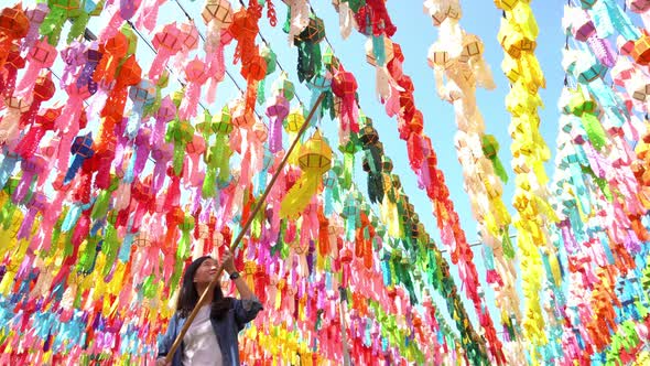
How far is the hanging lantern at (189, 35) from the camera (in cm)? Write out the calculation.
Endpoints: (189, 22), (190, 51)
Real size ≈ 17.9 cm
Size in the image = √((190 - 189)² + (51 - 22)²) = 29 px
Focal length ≈ 460 px
Depth = focal length · real size / size in the image = 460 · 17.9 / 29 = 283.9 cm
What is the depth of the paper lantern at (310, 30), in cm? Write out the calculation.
Endpoints: (295, 36), (324, 36)
Real size ≈ 17.5 cm
Size in the image = 324 - 295 = 29 px
Depth = focal length · real size / size in the image = 460 · 17.5 / 29 = 277.6 cm
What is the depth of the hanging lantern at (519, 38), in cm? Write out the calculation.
Endpoints: (498, 32), (534, 50)
Real size ≈ 25.1 cm
Size in the image = √((534 - 498)² + (50 - 32)²) = 40 px
Depth = focal length · real size / size in the image = 460 · 25.1 / 40 = 288.6 cm
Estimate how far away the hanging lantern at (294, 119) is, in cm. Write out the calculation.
Endpoints: (300, 110), (287, 132)
Real size ≈ 22.4 cm
Size in the image = √((300 - 287)² + (132 - 110)²) = 26 px
Depth = focal length · real size / size in the image = 460 · 22.4 / 26 = 396.3 cm
